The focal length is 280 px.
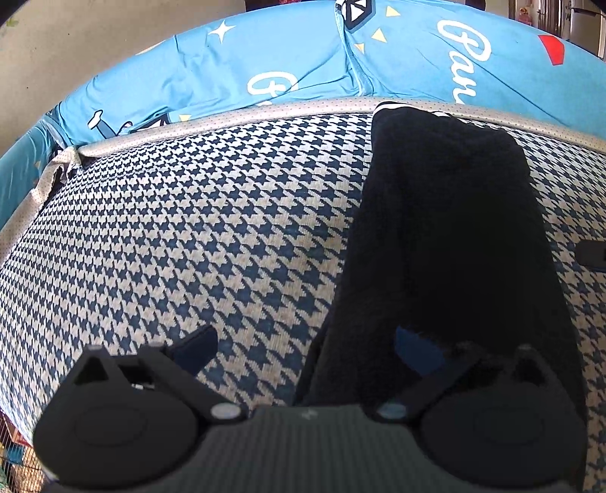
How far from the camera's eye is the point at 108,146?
0.421 m

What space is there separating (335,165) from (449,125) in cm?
13.6

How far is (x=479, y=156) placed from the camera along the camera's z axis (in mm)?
233

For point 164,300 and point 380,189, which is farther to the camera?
point 164,300

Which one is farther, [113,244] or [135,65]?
[135,65]

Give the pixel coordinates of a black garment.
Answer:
(447,235)

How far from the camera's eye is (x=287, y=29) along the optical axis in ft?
1.002

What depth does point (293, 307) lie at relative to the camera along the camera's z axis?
20.2 cm

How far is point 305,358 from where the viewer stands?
17.9cm

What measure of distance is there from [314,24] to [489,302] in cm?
40.2

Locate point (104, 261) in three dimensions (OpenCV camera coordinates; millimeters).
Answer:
(-237, -1, 265)

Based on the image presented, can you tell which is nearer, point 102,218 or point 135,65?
point 102,218

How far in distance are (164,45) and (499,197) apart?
54.3cm

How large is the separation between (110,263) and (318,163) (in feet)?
0.842

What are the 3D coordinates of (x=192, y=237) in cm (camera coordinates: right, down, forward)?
(-11.3, -2.3, 25.9)

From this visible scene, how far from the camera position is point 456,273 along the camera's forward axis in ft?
0.579

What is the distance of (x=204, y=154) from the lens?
34.3 cm

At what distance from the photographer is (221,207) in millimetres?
276
